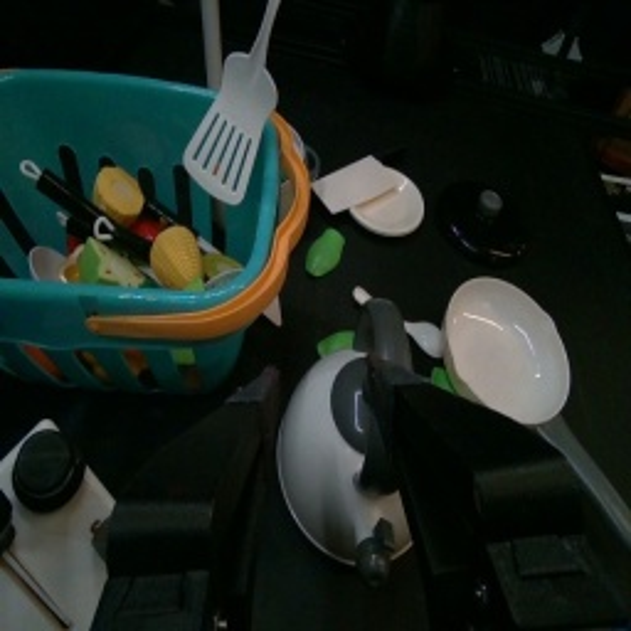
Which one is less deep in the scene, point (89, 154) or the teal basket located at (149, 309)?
The teal basket located at (149, 309)

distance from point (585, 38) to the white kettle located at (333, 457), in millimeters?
794 mm

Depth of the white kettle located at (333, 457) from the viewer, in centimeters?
22.9 cm

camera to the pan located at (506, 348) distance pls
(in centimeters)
37.0 cm

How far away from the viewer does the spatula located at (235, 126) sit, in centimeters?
27.4 cm

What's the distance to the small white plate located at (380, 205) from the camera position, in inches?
18.5 in

